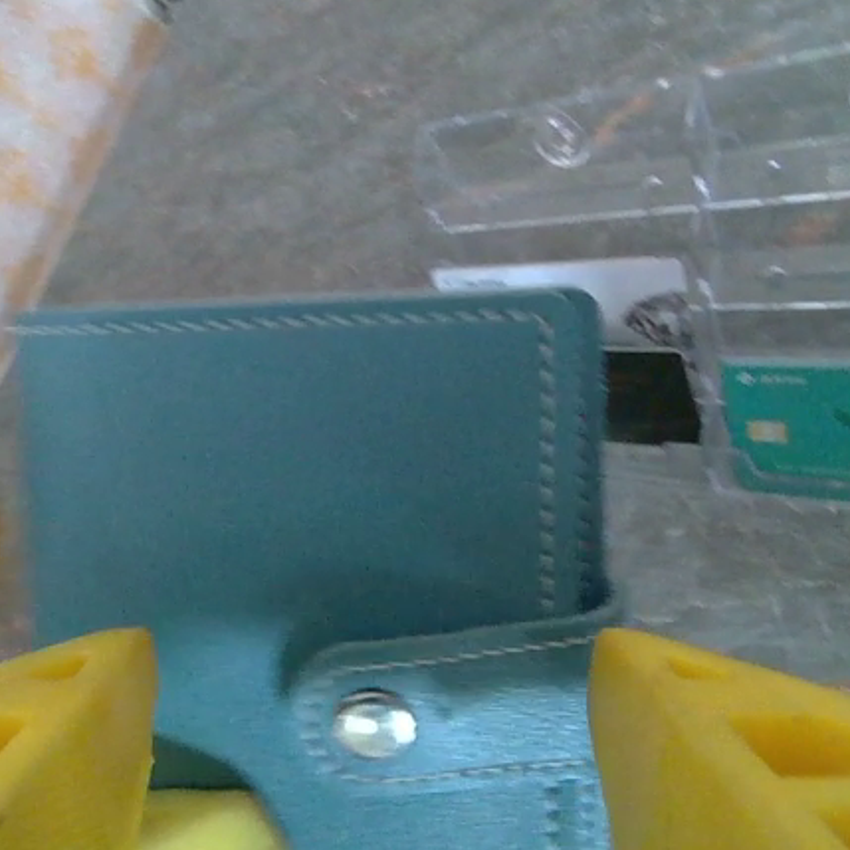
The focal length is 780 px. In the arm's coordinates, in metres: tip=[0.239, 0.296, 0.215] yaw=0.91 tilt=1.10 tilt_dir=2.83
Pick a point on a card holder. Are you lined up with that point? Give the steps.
Card holder: at (339, 492)
Spot straight below the gripper: (387, 670)
Offset right in the picture ≈ 0.001 m
Offset up in the picture ≈ 0.018 m
Picture right, in the arm's axes = (cos(yaw), sin(yaw)) = (cos(0.91), sin(0.91)) = (0.614, 0.790)
Picture up, in the arm's axes = (-sin(yaw), cos(yaw)) = (-0.790, 0.614)
Move = offset right × picture right + offset up × picture up = 0.001 × (0.614, 0.790) + 0.018 × (-0.790, 0.614) = (-0.014, 0.012) m
Target = tip + move = (0.239, 0.296) + (-0.014, 0.012) = (0.225, 0.308) m
Distance to move = √((-0.014)² + 0.012²) = 0.018 m
Lined up (within 0.02 m)? 0.018 < 0.02, so yes
